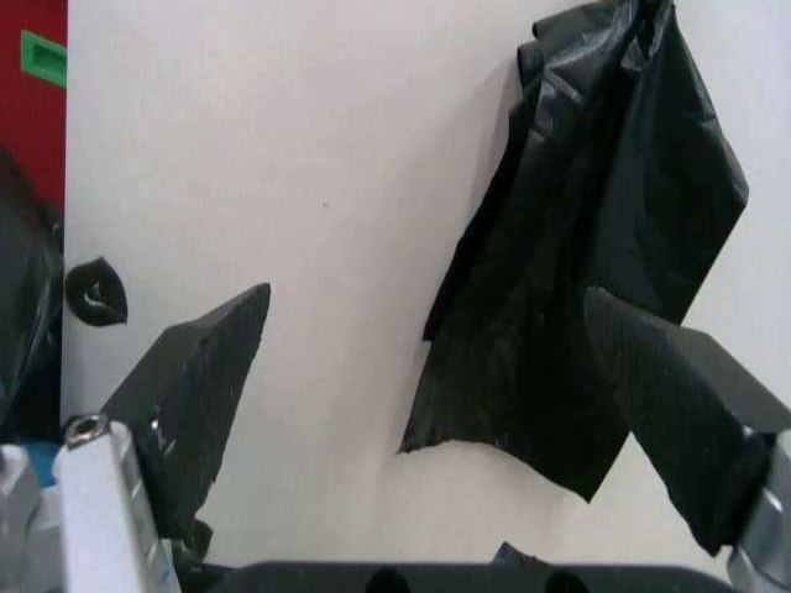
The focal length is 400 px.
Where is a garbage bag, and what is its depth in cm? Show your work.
Position in the image: (616, 192)
Endpoints: (480, 206), (701, 281)
Size in pixels = sqrt((701 - 480)^2 + (281 - 206)^2) = 233 px
Real size ≈ 26.5 cm
Distance from the camera = focal length * real size / size in pixels = 400 * 26.5 / 233 = 45.5 cm
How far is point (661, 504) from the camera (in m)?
0.660
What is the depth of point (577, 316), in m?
0.479
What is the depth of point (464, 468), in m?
0.590
